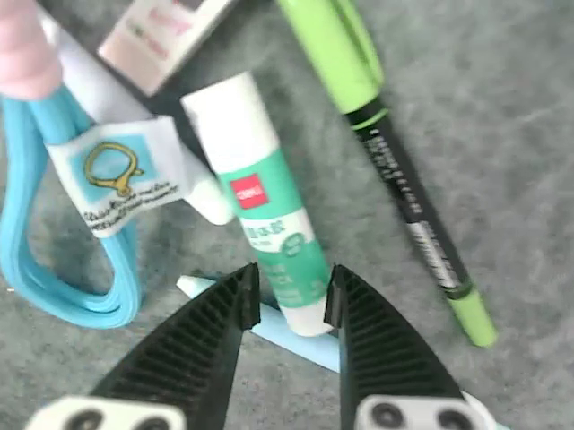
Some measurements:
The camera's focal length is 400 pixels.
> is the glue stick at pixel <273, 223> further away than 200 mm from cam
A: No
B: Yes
A
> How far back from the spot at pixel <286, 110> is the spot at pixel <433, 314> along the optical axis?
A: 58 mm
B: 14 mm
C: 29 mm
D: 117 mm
C
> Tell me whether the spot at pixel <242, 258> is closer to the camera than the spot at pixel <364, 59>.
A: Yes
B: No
B
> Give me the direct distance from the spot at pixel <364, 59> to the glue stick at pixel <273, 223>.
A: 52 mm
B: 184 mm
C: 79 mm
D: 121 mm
A
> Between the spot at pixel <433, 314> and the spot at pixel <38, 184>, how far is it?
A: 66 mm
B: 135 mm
B
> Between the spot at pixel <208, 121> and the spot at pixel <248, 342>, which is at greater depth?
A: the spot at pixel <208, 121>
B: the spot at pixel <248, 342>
B
